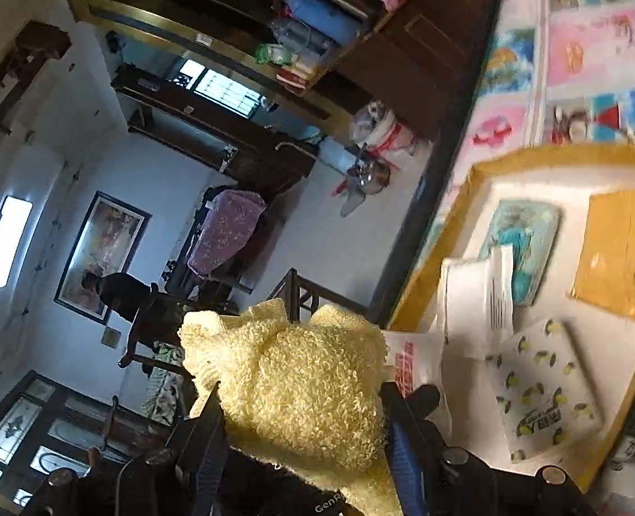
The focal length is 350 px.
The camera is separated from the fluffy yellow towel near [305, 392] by 100 millimetres.
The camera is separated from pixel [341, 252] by 2212 millimetres.
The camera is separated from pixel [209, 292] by 4077 millimetres.
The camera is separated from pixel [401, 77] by 1379 millimetres.
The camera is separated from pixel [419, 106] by 1524 millimetres.
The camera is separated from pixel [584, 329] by 152 millimetres.
